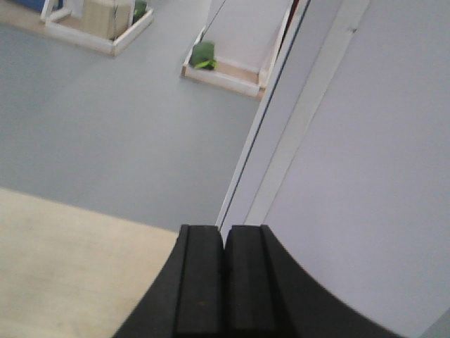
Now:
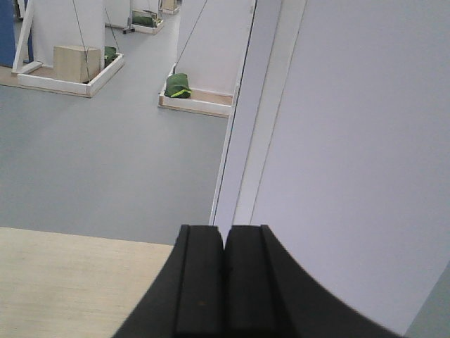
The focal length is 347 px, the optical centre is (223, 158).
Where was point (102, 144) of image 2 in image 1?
[119, 112]
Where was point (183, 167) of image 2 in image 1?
[196, 148]
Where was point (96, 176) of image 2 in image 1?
[110, 147]
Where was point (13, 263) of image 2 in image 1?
[20, 231]
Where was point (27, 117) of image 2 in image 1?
[49, 73]
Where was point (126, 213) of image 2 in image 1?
[135, 191]
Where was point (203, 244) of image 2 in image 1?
on the gripper
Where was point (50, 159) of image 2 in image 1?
[67, 123]
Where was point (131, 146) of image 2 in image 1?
[148, 117]
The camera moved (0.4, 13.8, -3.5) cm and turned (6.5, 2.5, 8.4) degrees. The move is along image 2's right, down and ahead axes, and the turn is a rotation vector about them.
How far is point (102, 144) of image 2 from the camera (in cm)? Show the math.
Same point in image 1: (119, 112)
Lens distortion: small
Corrected for the turn = (119, 112) rotated by (-6.5, -2.5, -8.4) degrees = (100, 168)
Disparity in y = 168 - 144 = 24 px
Pixels from centre = 168 - 158 = 10 px
Depth = (focal length × move down - pixels from centre × move ahead) / disparity = (347 × 13.8 - 10 × (-3.5)) / 24 = (4788.6 - (-35)) / 24 = 4823.6 / 24 = 201.0 cm
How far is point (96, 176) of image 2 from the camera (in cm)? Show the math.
Same point in image 1: (110, 147)
Lens distortion: small
Corrected for the turn = (110, 147) rotated by (-6.5, -2.5, -8.4) degrees = (95, 205)
Disparity in y = 205 - 176 = 29 px
Pixels from centre = 205 - 158 = 47 px
Depth = (focal length × move down - pixels from centre × move ahead) / disparity = (347 × 13.8 - 47 × (-3.5)) / 29 = (4788.6 - (-164.5)) / 29 = 4953.1 / 29 = 170.8 cm
